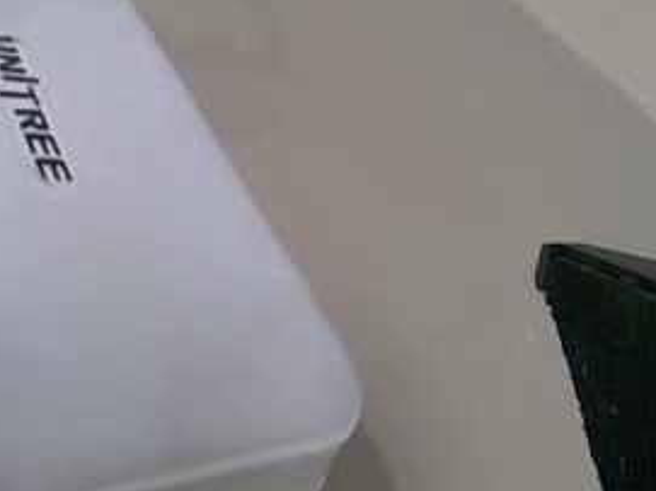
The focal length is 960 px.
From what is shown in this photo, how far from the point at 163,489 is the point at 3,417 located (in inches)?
1.07

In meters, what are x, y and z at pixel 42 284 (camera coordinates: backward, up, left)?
(-0.159, -0.007, 0.049)

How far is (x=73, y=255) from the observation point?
16.7 centimetres

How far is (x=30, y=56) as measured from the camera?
207 millimetres

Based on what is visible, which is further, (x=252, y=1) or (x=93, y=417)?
(x=252, y=1)

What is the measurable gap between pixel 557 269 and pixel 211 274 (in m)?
0.082

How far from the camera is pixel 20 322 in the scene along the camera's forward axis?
0.496 feet

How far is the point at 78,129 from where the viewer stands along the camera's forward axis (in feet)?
0.637

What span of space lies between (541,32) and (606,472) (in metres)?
0.303

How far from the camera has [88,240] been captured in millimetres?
171

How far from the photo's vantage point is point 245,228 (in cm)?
18.8

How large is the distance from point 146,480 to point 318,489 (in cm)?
4.1

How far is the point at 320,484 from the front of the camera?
6.82 inches

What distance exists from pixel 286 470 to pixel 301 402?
12mm

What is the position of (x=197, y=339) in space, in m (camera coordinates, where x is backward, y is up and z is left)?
(-0.162, -0.016, 0.022)

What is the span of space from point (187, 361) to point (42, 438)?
29 millimetres

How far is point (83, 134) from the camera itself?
194 millimetres

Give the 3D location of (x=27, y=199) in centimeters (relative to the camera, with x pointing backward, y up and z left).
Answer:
(-17.4, 0.9, 5.7)

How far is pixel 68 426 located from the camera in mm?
141
